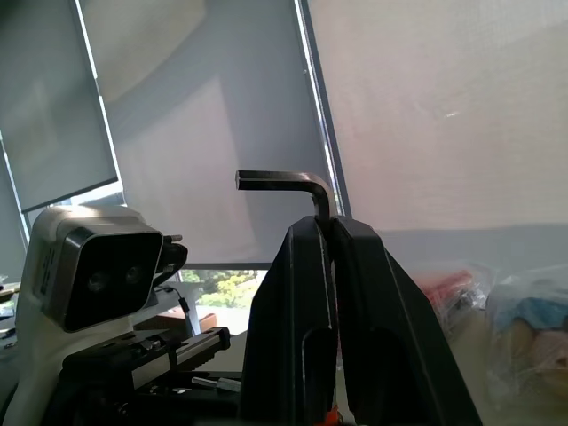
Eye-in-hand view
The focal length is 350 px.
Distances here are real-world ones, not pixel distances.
* **Euclidean distance the spot at (351, 109) to the spot at (22, 366):** 83 cm
* **the spot at (362, 309) depth estimate:** 6 cm
* **farther-by the spot at (351, 109) vs the spot at (22, 366):** 73 cm
* **estimated depth of the spot at (142, 278):** 15 cm
* **farther from camera (the spot at (74, 214) vs the spot at (418, 153)):** the spot at (418, 153)
* **the spot at (435, 146) camera depth:** 74 cm
